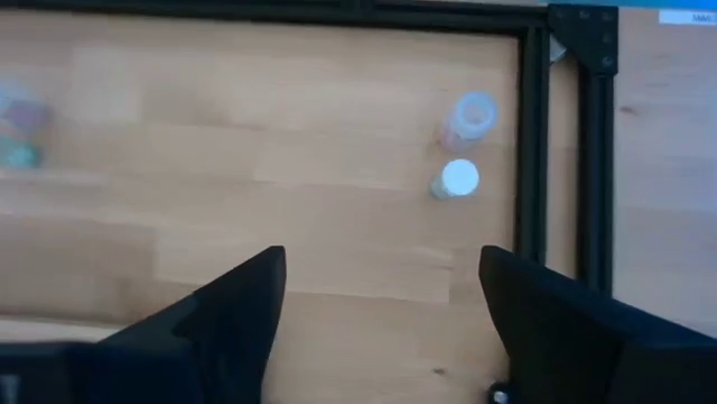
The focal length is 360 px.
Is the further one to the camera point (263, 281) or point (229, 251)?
point (229, 251)

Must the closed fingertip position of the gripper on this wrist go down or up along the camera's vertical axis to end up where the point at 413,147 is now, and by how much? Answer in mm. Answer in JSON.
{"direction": "up", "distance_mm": 66}

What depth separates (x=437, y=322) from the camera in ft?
1.021

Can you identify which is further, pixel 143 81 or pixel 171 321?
pixel 143 81

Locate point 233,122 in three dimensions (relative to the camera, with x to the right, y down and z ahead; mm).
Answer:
(-115, -71, 331)

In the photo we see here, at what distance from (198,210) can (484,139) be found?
266mm

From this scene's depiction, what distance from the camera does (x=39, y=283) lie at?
12.69 inches

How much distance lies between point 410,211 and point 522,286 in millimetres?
233

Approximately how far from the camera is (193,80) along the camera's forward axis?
33.6cm

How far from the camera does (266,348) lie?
85mm

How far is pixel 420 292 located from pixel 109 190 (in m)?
0.298

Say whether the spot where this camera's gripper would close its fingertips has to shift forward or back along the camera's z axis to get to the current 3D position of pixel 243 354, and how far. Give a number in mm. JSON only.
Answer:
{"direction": "back", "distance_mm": 37}

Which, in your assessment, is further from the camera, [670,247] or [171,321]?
[670,247]

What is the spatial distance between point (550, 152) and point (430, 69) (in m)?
0.131

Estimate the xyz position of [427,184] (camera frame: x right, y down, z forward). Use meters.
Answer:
(0.061, -0.014, 0.323)

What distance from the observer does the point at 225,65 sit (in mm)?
336

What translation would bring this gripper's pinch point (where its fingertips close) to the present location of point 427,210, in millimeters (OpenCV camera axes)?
(50, -9, 211)

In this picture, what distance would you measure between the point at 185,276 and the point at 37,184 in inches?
6.56

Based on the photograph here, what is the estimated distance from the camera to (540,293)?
3.20 inches

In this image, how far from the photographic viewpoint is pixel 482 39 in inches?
13.10

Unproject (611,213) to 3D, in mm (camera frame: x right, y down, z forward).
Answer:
(209, 11, 295)

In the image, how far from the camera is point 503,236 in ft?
1.039

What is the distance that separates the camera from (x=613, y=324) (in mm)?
62

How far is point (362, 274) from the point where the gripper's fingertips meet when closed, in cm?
21.3

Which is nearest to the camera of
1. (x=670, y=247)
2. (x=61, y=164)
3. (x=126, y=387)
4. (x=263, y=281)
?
(x=126, y=387)

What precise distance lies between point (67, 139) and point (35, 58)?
87mm

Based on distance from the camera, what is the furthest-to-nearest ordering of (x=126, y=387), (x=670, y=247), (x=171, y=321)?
1. (x=670, y=247)
2. (x=171, y=321)
3. (x=126, y=387)
